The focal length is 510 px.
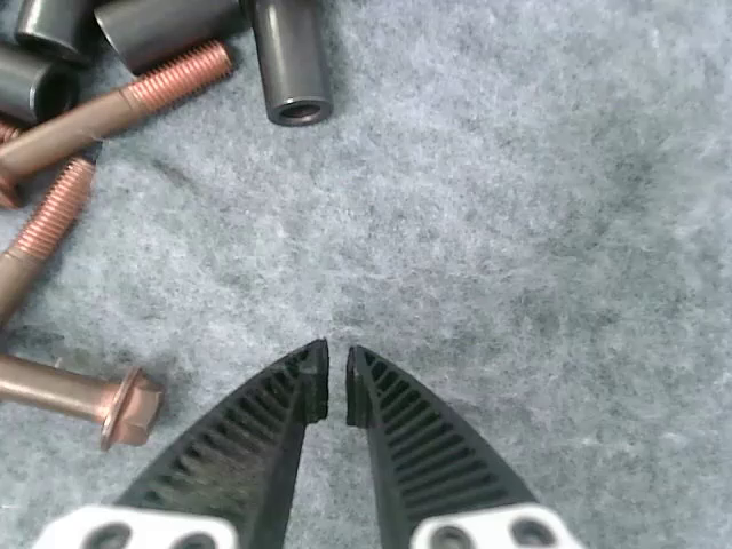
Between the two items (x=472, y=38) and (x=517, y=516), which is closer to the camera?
(x=517, y=516)

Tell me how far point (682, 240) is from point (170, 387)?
0.147 m

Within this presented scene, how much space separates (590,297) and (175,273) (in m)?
0.114

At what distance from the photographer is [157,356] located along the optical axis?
0.136 m

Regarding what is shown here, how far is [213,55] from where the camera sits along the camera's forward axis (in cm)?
13.8

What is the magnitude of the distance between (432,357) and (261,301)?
1.92 inches

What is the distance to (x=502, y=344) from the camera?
141 mm

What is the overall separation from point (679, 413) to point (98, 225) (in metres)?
0.165

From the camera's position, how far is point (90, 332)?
13.5 centimetres

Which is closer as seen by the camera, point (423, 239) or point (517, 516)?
point (517, 516)

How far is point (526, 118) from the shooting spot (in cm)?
15.0

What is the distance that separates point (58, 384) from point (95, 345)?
1.4cm

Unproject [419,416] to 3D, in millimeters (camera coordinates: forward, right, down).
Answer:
(100, 8, 27)

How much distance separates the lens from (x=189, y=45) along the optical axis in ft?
0.449

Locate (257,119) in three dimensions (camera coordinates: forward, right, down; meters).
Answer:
(0.145, -0.034, -0.044)

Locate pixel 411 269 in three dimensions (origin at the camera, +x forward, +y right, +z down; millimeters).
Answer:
(143, 9, -2)

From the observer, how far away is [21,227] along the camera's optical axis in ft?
0.449

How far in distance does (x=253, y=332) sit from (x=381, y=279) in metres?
0.037

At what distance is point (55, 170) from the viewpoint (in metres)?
0.138

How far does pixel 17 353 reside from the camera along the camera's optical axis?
132mm

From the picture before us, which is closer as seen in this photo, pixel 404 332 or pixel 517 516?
pixel 517 516
